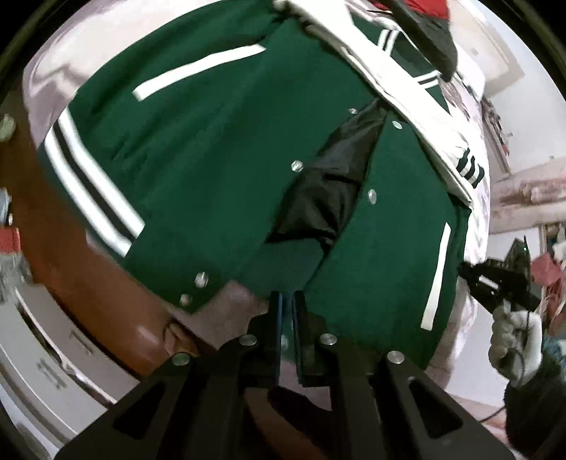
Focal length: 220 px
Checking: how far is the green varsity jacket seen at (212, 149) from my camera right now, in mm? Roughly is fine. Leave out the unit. 147
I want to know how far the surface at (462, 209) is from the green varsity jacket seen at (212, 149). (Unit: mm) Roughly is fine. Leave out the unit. 360
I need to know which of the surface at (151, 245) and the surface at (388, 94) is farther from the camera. surface at (388, 94)
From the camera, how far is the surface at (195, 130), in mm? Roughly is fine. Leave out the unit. 142
